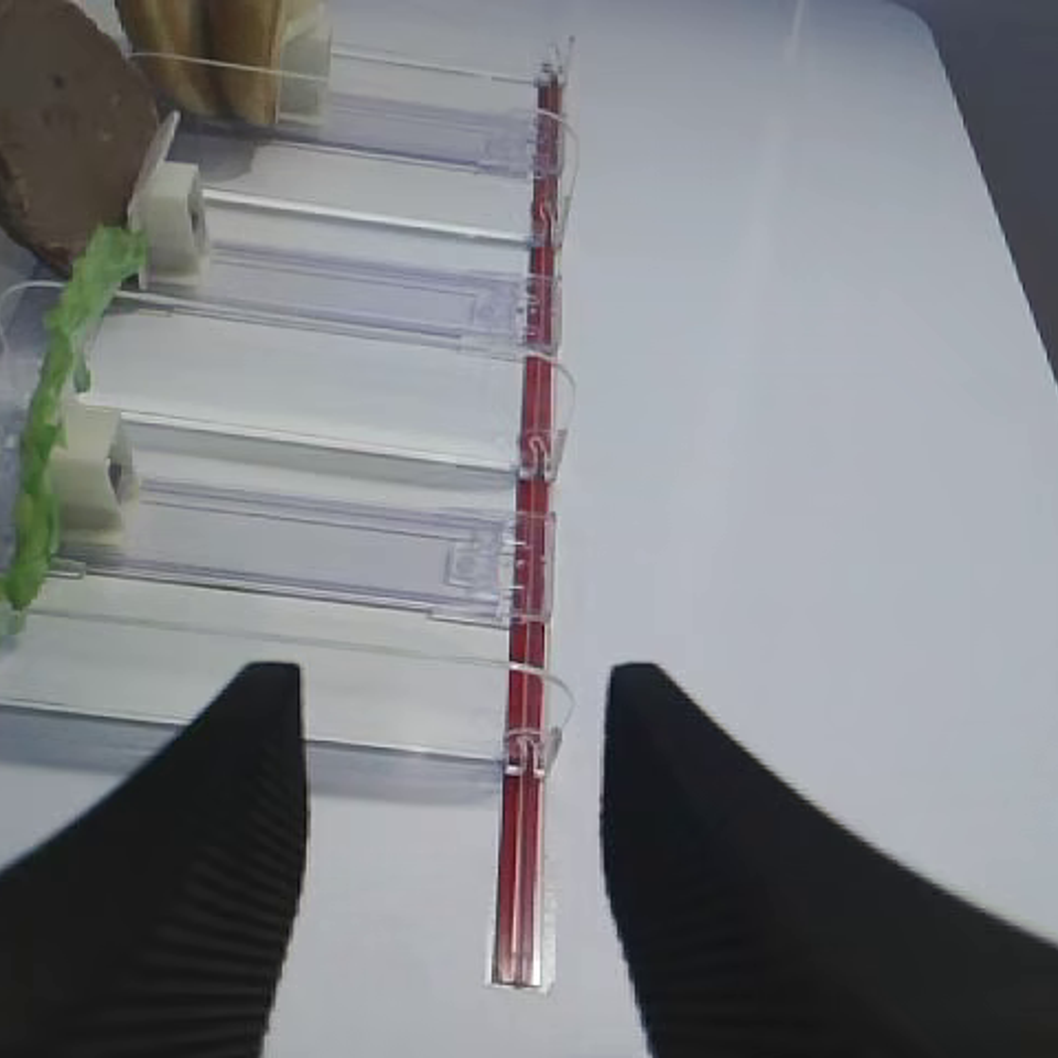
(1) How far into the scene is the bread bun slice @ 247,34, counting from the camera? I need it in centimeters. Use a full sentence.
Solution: The camera sees the bread bun slice @ 247,34 at a depth of 39.3 cm.
